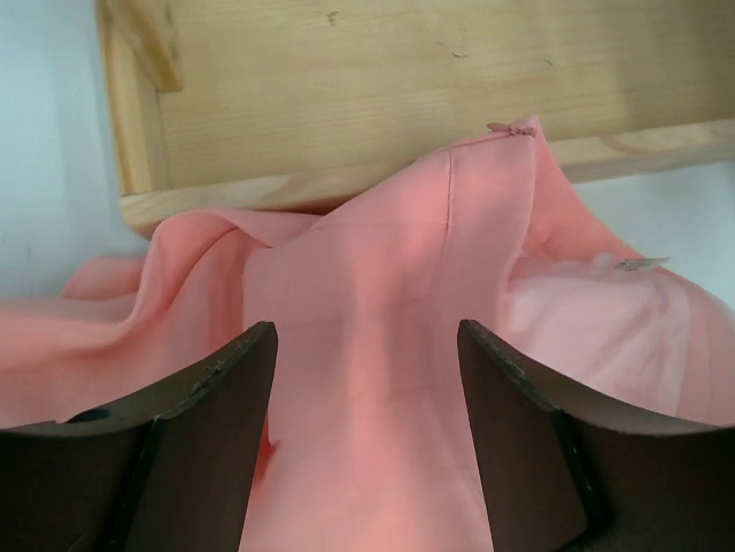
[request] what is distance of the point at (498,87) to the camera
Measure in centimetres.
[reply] ~32.2 centimetres.
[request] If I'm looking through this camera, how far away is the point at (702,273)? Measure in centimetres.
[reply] ~33.3 centimetres.
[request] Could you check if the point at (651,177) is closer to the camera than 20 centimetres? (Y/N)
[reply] N.
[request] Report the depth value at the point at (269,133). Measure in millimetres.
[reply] ~289 millimetres.
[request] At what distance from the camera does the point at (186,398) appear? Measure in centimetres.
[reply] ~8.5 centimetres.
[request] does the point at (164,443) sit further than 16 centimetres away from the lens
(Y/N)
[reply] N.
